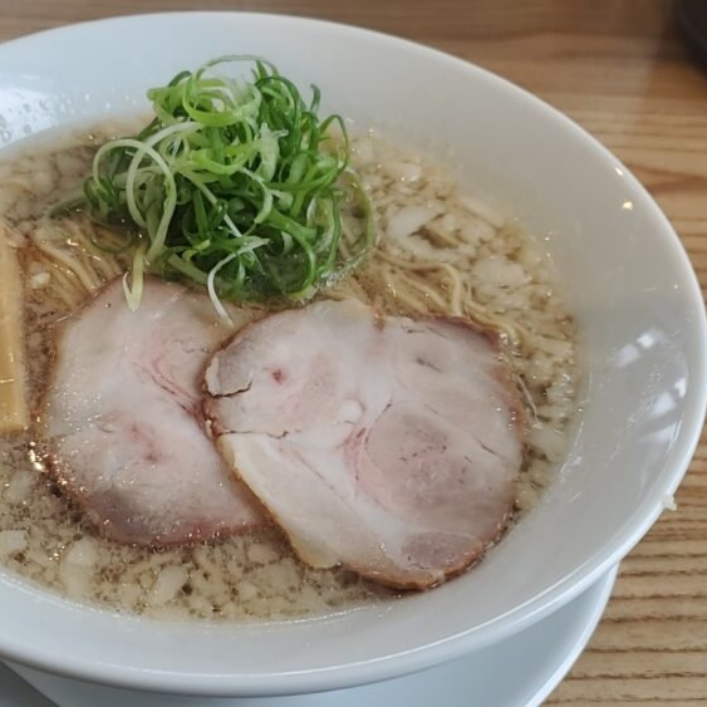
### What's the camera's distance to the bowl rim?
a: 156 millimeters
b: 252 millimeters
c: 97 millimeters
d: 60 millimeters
b: 252 millimeters

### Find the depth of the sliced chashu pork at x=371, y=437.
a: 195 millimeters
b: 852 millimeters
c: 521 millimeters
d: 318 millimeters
d: 318 millimeters

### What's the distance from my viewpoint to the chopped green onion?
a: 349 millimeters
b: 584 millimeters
a: 349 millimeters

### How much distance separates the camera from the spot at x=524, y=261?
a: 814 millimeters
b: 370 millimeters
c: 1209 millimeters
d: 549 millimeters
b: 370 millimeters

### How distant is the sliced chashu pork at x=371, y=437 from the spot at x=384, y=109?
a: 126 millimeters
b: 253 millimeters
a: 126 millimeters

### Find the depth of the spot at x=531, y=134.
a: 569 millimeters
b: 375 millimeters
b: 375 millimeters

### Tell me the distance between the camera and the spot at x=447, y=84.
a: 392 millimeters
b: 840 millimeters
a: 392 millimeters

